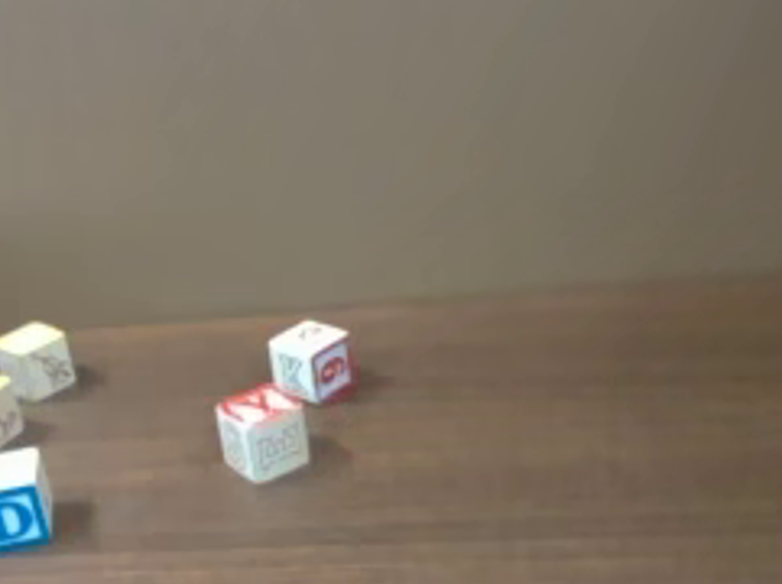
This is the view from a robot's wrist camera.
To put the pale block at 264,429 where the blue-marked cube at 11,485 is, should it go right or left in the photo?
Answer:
left
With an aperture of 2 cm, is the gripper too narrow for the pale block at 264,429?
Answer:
yes
